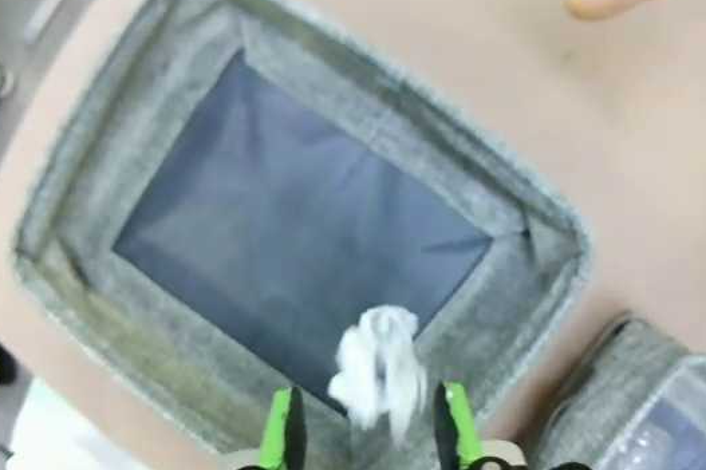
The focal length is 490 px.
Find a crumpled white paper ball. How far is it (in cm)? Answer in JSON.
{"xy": [375, 362], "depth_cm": 29.8}
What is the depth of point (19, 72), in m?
1.166
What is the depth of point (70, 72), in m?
0.312
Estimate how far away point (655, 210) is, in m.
0.297
